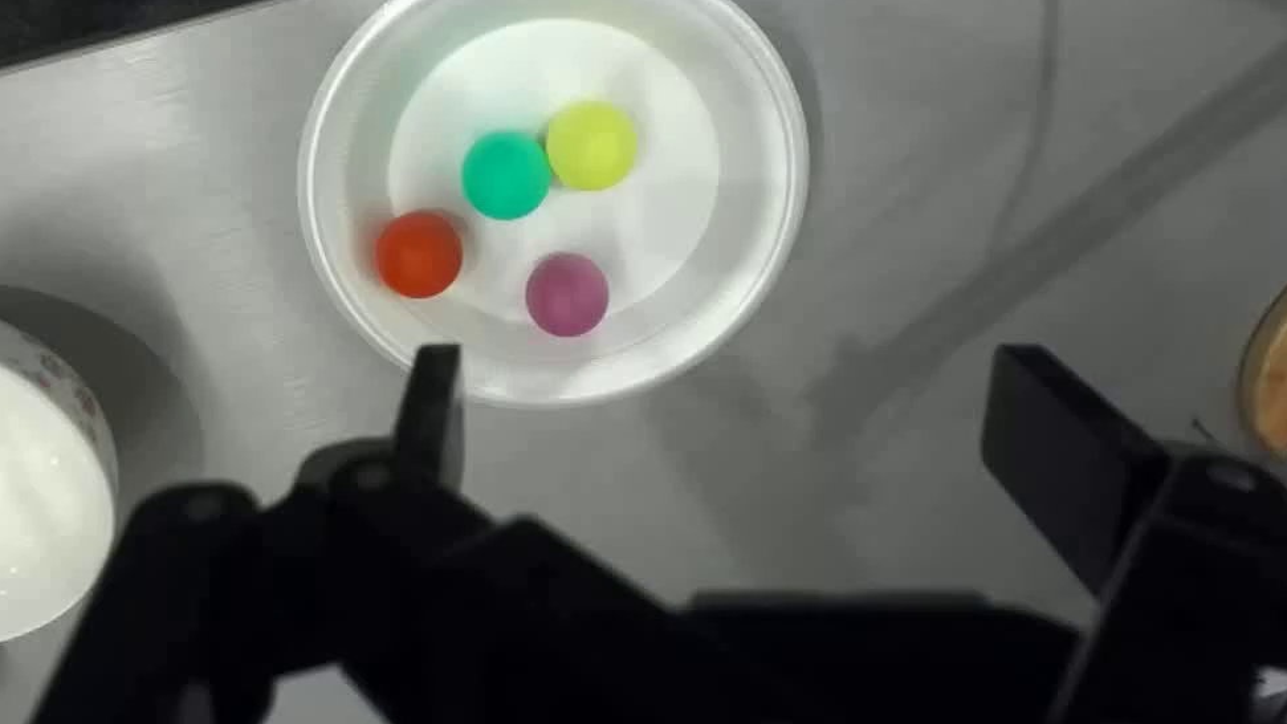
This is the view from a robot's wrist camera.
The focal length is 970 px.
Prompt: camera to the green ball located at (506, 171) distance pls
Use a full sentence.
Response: Measured from the camera, the green ball located at (506, 171) is 16.5 in away.

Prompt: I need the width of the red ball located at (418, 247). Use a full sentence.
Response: The red ball located at (418, 247) measures 1.5 in across.

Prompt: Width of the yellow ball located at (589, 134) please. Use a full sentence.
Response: The estimated width of the yellow ball located at (589, 134) is 1.5 in.

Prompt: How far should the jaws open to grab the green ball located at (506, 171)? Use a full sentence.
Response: Width-wise, the green ball located at (506, 171) comes in at 1.5 in.

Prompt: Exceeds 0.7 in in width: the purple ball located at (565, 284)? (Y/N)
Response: Y.

